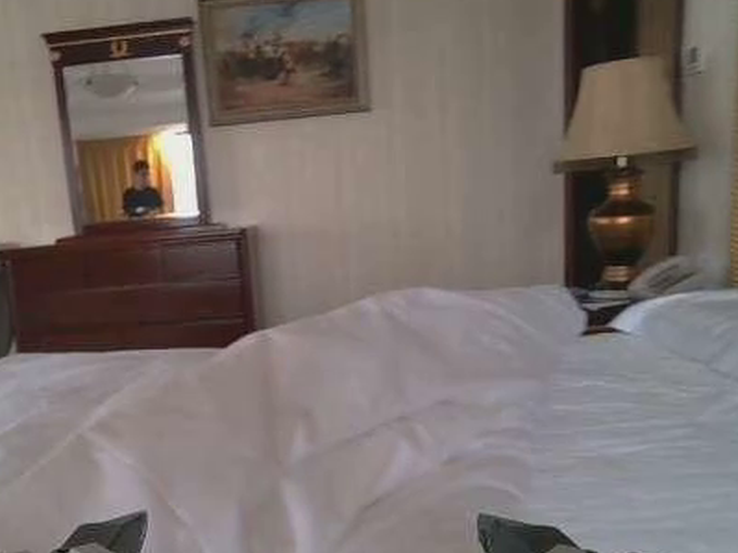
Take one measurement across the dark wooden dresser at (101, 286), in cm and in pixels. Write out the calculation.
True size ≈ 109.7 cm
Opposite edges: (11, 289), (251, 282)
Size in the image = √((251 - 11)² + (289 - 282)²) = 240 px
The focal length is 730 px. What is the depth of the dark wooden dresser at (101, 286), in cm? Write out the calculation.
Distance = focal length × true size / size in the image = 730 × 109.7 / 240 = 333.7 cm
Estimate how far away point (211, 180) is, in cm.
359.4
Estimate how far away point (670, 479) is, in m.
0.938
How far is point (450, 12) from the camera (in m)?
3.360
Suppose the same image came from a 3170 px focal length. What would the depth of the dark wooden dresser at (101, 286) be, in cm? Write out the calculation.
Distance = focal length × true size / size in the image = 3170 × 109.7 / 240 = 1449.0 cm
